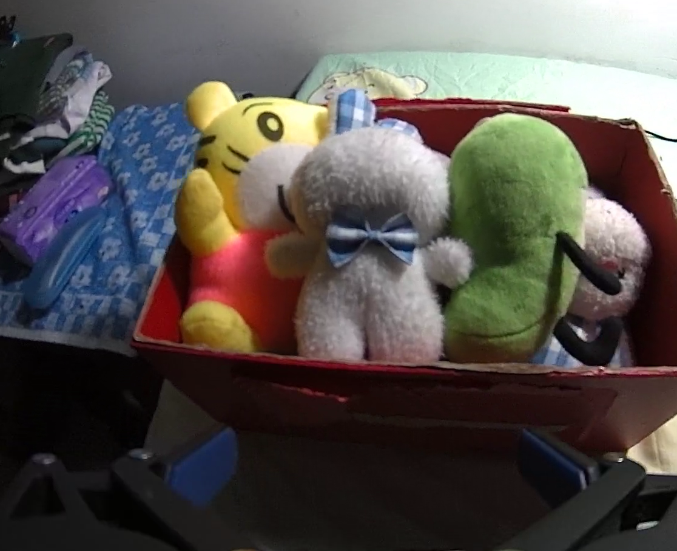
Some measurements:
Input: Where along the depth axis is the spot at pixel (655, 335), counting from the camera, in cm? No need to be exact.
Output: 22 cm, roughly.
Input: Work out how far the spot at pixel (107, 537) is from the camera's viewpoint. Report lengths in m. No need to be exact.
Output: 0.06 m.
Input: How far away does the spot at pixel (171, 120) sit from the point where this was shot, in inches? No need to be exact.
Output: Approximately 24 in.
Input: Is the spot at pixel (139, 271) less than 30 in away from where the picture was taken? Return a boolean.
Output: true
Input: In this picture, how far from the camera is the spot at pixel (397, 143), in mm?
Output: That's 198 mm.
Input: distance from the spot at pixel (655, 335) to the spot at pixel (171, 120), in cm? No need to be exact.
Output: roughly 65 cm
